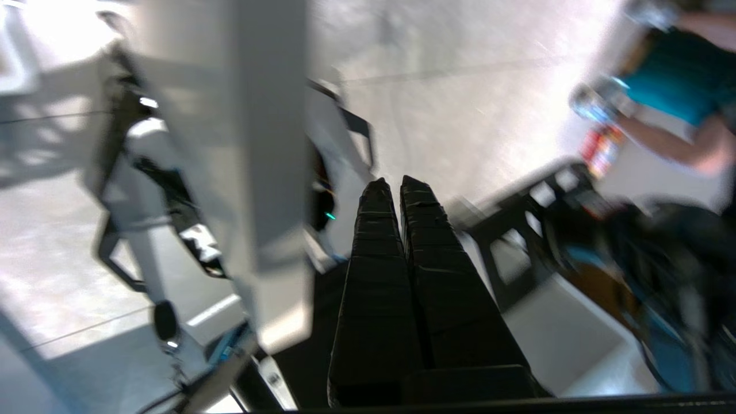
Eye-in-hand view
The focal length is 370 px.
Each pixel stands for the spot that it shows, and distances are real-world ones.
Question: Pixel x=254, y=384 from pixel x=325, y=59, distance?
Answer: Straight line: 79.8 centimetres.

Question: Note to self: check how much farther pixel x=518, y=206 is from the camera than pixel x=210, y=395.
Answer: About 13.4 centimetres.

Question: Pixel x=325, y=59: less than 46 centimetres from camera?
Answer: No

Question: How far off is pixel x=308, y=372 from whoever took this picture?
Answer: Approximately 36.0 centimetres.

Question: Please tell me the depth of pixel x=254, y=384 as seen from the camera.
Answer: About 38.1 centimetres from the camera.

